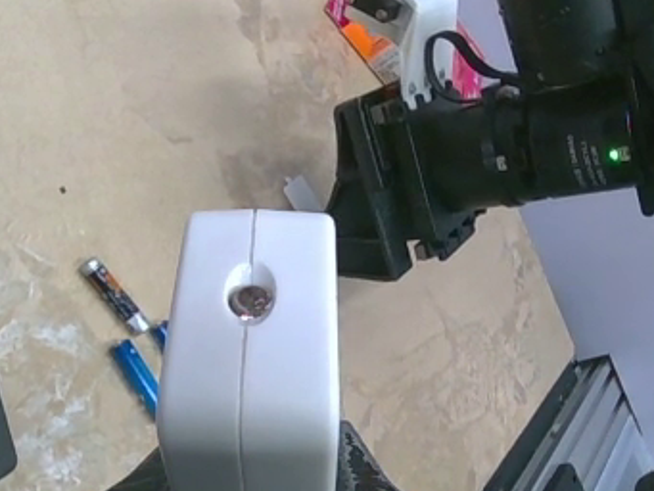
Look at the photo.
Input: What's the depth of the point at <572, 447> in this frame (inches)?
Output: 26.8 inches, roughly.
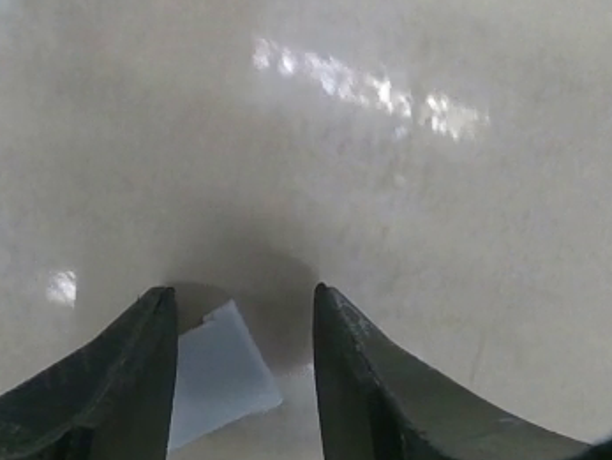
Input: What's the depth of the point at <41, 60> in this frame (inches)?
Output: 5.2 inches, roughly.
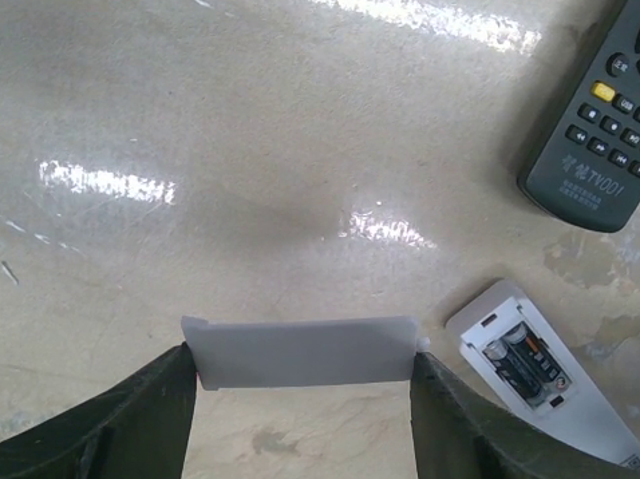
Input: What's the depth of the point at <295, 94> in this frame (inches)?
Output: 7.4 inches, roughly.
